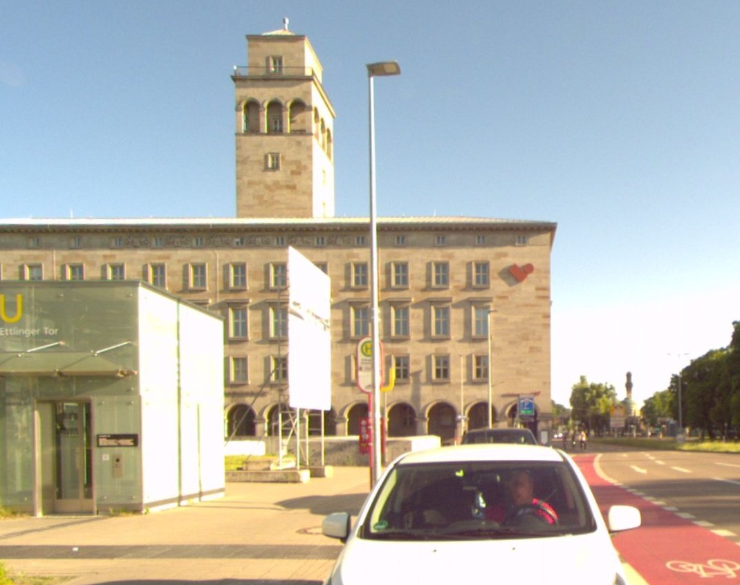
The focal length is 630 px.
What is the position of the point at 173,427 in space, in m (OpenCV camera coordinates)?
(-3.76, 2.77, 13.58)

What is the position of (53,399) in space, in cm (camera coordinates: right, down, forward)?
(-546, 206, 1284)

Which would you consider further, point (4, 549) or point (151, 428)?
point (151, 428)

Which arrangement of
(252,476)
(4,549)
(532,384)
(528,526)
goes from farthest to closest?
1. (532,384)
2. (252,476)
3. (4,549)
4. (528,526)

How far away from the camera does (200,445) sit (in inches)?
571

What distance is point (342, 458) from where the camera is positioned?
1111 inches

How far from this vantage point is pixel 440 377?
193 ft

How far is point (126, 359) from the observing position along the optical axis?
41.5 ft

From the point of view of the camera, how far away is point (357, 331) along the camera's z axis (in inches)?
2302

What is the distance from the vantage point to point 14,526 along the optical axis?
482 inches

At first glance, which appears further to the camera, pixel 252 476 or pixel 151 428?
pixel 252 476

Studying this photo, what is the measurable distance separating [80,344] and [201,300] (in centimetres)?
4950

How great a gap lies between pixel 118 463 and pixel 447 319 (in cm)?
4620

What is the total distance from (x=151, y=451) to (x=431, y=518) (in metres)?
9.34

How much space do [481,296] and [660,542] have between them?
49.0 meters

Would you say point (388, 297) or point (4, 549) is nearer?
point (4, 549)

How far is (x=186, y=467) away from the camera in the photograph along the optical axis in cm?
1372

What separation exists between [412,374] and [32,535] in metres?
46.6

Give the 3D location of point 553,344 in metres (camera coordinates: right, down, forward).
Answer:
(16.33, 4.17, 54.22)

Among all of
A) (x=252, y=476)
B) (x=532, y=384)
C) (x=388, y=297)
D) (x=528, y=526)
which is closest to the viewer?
(x=528, y=526)

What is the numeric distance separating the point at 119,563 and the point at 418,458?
21156 millimetres

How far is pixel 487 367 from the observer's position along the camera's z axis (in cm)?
5981

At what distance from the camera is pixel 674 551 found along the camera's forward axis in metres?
7.23
